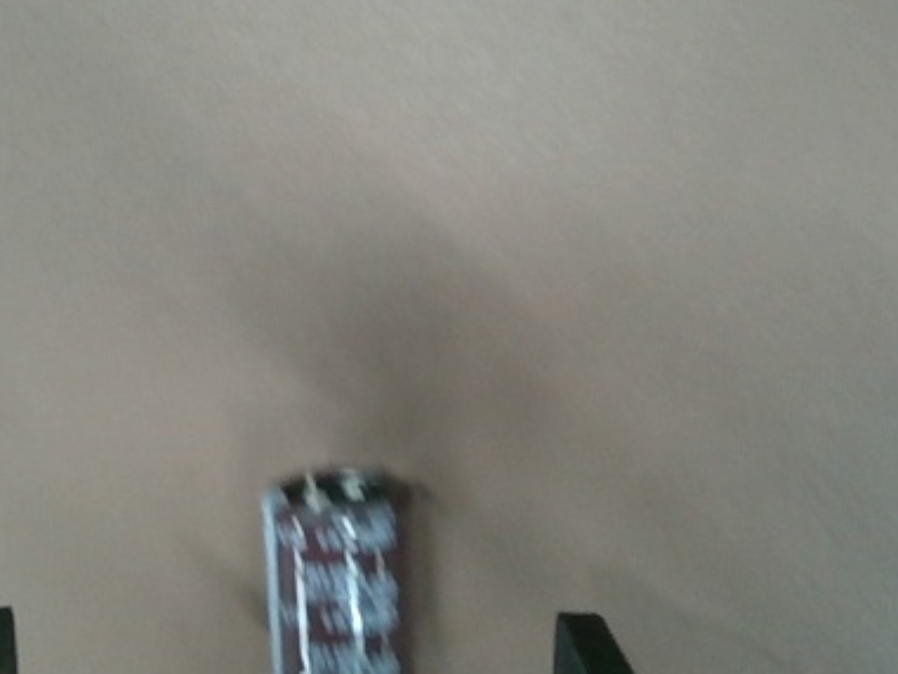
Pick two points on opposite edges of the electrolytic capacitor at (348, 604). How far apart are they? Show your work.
True size ≈ 2.8 cm
Edge pixels: (269, 604), (408, 604)
Size in the image = 408 - 269 = 139 px
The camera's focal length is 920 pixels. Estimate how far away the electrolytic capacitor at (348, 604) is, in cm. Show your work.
Distance from the camera = focal length × true size / size in the image = 920 × 2.8 / 139 = 18.5 cm
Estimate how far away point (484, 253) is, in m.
0.185
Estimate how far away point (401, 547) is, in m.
0.179
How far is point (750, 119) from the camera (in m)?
0.170
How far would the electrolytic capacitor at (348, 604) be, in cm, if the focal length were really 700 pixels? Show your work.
Distance from the camera = focal length × true size / size in the image = 700 × 2.8 / 139 = 14.1 cm
